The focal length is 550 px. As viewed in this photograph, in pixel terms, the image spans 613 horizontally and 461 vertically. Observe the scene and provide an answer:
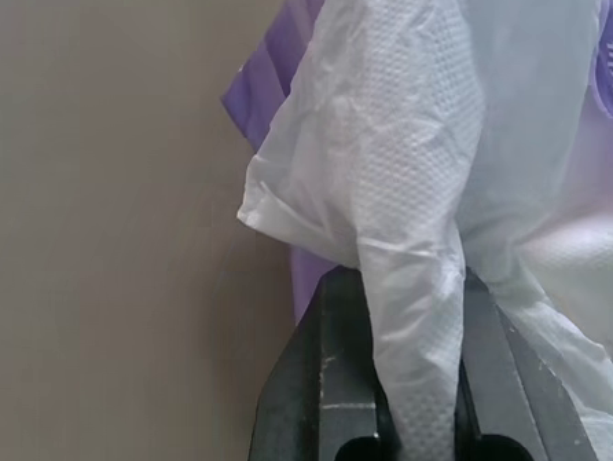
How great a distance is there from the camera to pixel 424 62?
0.065 metres

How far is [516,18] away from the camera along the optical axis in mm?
82

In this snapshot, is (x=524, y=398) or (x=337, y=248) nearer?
(x=524, y=398)

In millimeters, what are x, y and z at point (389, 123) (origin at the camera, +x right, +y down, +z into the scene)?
(10, -13, 64)

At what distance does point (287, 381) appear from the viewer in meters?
0.062

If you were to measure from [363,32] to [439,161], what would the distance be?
2.1 centimetres

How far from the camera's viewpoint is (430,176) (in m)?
0.061

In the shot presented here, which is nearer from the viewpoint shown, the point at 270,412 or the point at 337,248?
the point at 270,412

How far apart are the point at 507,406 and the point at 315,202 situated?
0.139 feet

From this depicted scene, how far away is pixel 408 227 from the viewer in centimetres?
6.0

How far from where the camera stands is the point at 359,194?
6.4 cm

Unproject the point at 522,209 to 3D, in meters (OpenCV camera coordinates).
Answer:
(0.038, -0.004, 0.094)

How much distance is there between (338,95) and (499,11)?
0.090 feet

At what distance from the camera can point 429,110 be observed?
63 mm

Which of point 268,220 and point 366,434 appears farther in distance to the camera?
point 268,220

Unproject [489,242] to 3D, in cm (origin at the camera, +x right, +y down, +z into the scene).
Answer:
(3.2, 0.2, 9.2)

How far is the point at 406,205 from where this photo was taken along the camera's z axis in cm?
6.1

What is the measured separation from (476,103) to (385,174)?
16 mm

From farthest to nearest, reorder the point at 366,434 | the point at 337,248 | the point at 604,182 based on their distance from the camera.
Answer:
the point at 604,182
the point at 337,248
the point at 366,434

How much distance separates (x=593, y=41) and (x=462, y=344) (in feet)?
0.227

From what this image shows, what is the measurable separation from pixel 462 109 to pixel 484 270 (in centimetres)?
3.7

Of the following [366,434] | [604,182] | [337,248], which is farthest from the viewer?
[604,182]

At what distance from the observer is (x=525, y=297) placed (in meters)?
0.100
